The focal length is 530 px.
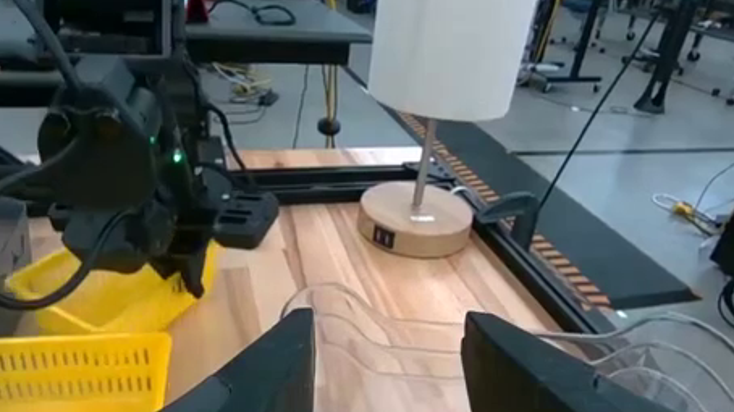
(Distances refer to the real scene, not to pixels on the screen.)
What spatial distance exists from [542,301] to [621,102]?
14.272 ft

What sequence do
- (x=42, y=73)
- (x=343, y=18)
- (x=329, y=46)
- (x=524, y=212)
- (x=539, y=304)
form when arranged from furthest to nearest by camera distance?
(x=343, y=18) → (x=329, y=46) → (x=42, y=73) → (x=524, y=212) → (x=539, y=304)

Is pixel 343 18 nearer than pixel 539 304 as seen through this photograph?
No

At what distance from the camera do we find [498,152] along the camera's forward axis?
319.6 cm

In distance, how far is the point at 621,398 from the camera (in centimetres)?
6.7

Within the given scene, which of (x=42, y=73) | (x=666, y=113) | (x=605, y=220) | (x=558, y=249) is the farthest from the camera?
(x=666, y=113)

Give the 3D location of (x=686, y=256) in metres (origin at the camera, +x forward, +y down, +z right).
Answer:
(2.370, 0.227, 1.426)

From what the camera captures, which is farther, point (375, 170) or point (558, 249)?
point (558, 249)

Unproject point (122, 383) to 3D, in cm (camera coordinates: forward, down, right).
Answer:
(37.1, 13.1, -18.1)

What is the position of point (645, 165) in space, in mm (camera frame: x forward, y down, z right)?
(3285, -244, 1710)

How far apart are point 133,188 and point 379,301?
30.6 cm

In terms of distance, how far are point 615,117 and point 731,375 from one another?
273.8cm

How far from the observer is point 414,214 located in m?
0.635

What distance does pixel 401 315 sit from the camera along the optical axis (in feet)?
1.683

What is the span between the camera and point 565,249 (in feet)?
7.536

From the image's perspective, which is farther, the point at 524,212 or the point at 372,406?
the point at 524,212

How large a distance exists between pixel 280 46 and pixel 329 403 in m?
0.721

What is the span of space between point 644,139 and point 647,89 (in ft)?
2.834

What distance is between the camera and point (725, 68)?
5093mm

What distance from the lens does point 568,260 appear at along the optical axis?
7.234 feet

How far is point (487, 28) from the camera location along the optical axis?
0.495 metres

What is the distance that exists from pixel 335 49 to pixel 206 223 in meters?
0.688

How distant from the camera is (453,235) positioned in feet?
2.001
